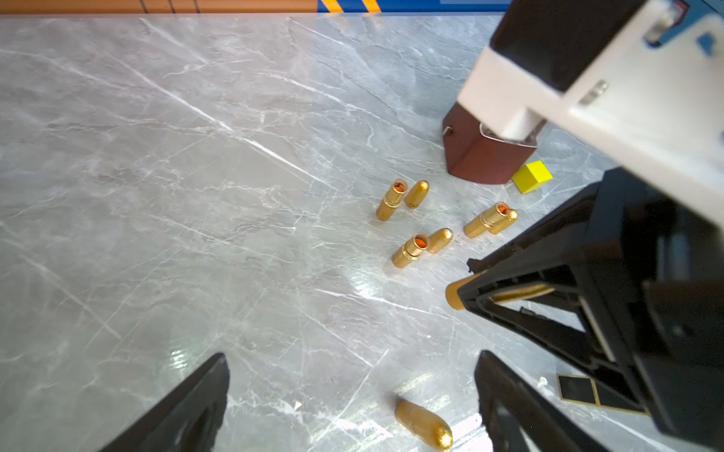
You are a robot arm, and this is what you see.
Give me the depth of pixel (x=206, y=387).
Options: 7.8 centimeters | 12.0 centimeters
7.8 centimeters

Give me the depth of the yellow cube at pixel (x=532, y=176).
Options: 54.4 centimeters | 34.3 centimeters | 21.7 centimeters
34.3 centimeters

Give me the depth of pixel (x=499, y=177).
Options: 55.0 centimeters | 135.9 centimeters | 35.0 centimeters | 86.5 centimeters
35.0 centimeters

